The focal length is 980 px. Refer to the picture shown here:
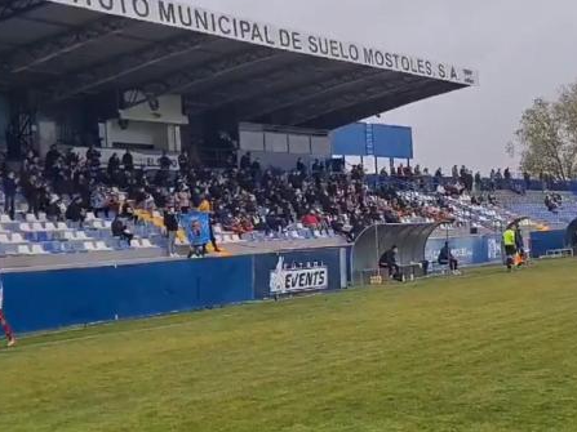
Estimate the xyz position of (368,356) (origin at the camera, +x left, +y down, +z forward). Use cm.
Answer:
(-106, 186, 1295)

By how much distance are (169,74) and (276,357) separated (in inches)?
1178

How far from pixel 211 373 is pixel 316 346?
8.60ft

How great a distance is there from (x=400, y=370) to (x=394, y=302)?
11.9 metres

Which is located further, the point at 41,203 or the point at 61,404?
the point at 41,203

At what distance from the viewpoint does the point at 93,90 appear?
4168 centimetres

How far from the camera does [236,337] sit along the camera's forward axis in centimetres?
1720

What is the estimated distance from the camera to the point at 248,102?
49.5m

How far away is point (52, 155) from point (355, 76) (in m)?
16.3

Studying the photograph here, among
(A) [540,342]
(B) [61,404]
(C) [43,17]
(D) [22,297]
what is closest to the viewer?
(B) [61,404]

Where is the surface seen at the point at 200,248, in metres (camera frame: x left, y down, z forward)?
(2.87, 1.06, 32.22)

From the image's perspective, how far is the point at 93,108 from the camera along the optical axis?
1684 inches

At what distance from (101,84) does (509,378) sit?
32340mm

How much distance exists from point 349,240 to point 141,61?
11885 millimetres

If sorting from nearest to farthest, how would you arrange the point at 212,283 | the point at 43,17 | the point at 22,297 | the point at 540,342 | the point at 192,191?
1. the point at 540,342
2. the point at 22,297
3. the point at 212,283
4. the point at 43,17
5. the point at 192,191

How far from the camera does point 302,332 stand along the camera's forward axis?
56.5 feet

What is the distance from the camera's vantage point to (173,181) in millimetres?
40981

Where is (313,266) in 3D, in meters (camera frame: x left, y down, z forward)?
(-0.76, 1.55, 30.23)

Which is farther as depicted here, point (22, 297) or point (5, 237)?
point (5, 237)

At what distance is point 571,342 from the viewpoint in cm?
1291

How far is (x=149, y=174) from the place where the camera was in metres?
41.8

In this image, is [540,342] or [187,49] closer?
[540,342]

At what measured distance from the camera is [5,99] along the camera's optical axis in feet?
131
